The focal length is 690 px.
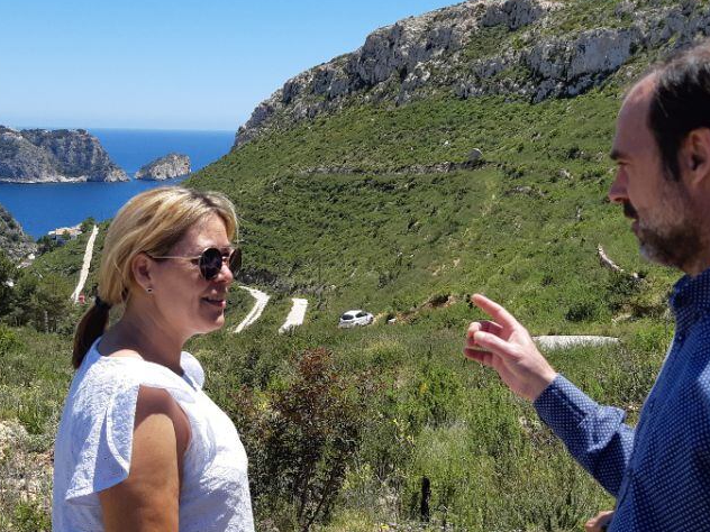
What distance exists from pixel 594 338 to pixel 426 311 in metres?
9.68

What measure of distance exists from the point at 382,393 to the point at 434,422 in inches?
28.9

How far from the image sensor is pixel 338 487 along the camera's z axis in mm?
5185

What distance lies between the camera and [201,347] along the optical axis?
1642cm

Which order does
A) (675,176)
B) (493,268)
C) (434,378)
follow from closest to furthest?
1. (675,176)
2. (434,378)
3. (493,268)

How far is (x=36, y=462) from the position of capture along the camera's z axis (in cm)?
594

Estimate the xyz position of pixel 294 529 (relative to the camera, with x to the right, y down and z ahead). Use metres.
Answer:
(-0.42, 1.81, 4.68)

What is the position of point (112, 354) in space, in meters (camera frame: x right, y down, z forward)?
(-0.61, 0.22, 1.69)

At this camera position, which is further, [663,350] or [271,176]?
[271,176]

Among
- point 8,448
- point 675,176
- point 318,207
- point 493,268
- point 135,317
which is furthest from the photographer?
point 318,207

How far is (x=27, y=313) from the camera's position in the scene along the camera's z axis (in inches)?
1421

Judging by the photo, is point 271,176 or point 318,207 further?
point 271,176

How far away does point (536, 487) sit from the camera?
5.38m

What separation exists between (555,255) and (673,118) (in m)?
22.7

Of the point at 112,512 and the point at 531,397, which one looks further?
the point at 531,397

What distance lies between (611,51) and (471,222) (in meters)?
24.0

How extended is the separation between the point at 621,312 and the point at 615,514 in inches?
671

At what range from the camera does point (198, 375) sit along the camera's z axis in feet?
6.64

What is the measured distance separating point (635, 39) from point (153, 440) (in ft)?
179

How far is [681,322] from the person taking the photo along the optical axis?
1.51 m

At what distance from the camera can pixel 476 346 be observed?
7.51 ft

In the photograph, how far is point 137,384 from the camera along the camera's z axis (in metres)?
1.53

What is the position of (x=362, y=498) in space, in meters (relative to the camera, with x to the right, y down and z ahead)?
(0.05, 1.80, 5.31)
